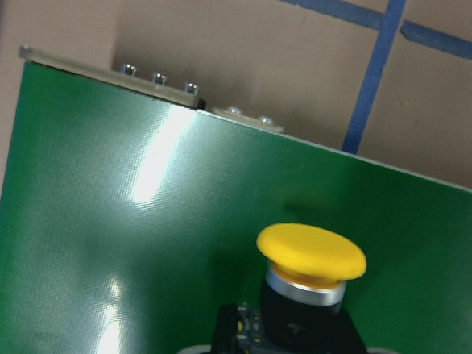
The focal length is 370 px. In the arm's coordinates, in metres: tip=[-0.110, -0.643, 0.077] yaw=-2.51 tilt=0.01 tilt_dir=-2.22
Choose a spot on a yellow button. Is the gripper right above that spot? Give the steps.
Yellow button: at (308, 250)
Where the gripper would land: (288, 329)
Gap right in the picture ≈ 0.007 m
Gap up in the picture ≈ 0.038 m
Picture right, in the arm's axes = (cos(yaw), sin(yaw)) = (cos(-2.51), sin(-2.51)) = (-0.807, -0.590)
Picture up, in the arm's axes = (-sin(yaw), cos(yaw)) = (0.590, -0.807)
Move = gap right × picture right + gap up × picture up = 0.007 × (-0.807, -0.590) + 0.038 × (0.590, -0.807) = (0.017, -0.035) m
New position = tip + move = (-0.110, -0.643) + (0.017, -0.035) = (-0.093, -0.678) m
Length of the move = √(0.017² + (-0.035)²) = 0.039 m
Lined up (within 0.02 m)? 0.039 ≥ 0.02, so no
